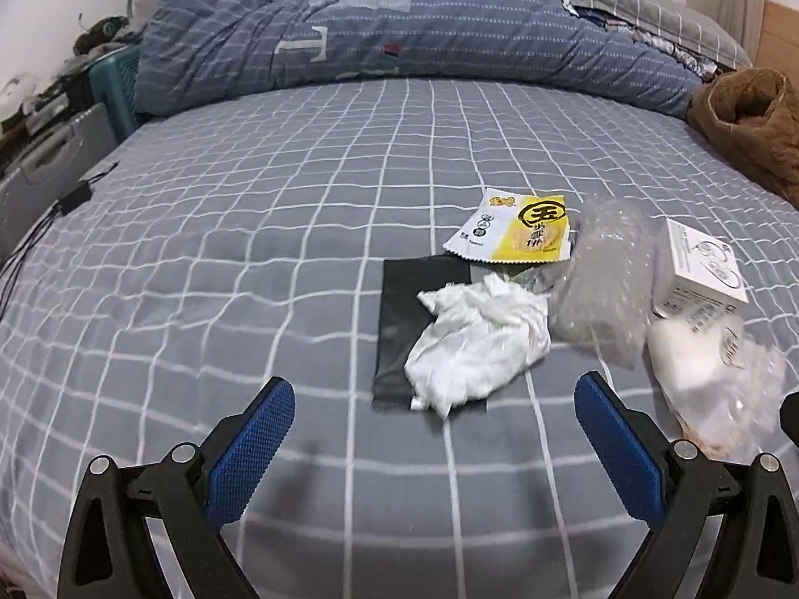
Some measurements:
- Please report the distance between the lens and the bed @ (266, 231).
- 26.5 cm
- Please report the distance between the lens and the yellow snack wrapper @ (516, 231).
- 26.0 cm
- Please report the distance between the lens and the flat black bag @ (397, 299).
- 21.4 cm
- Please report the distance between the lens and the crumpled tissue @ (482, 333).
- 18.0 cm
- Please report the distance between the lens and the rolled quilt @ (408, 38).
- 59.4 cm
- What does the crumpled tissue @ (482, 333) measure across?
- 7.7 cm
